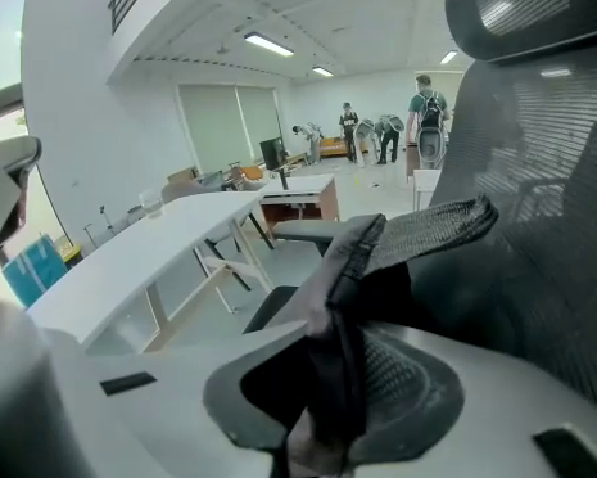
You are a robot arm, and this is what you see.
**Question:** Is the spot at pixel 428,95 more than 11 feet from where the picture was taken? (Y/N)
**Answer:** N

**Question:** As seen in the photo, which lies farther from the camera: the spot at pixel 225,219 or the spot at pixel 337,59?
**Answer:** the spot at pixel 337,59

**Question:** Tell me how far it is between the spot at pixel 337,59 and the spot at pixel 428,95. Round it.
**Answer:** around 11 feet

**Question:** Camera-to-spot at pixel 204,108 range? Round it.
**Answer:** around 11 feet

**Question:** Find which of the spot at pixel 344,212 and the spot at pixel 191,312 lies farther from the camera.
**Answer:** the spot at pixel 344,212

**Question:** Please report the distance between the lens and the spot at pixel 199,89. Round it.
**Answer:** around 10 feet

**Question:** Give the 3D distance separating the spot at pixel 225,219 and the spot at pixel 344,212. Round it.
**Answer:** around 7 feet

